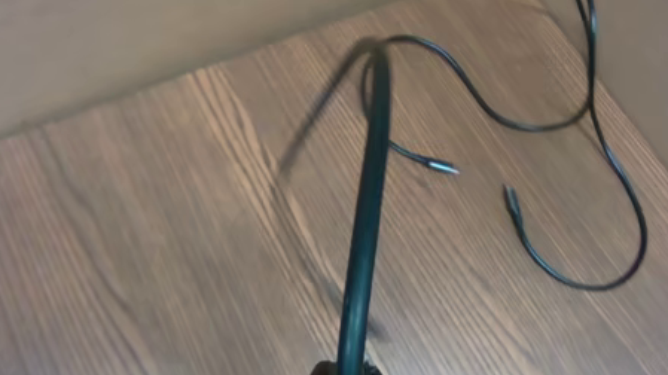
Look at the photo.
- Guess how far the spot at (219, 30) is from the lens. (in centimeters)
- Maybe 47.3 cm.
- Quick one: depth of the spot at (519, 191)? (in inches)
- Roughly 18.7 in from the viewpoint.
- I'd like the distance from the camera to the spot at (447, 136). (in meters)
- About 0.491 m.
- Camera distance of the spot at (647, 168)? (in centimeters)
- Estimated at 50.2 cm.
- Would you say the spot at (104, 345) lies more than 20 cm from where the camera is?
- Yes
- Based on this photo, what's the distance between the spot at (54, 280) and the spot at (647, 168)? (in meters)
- Estimated: 0.582 m.
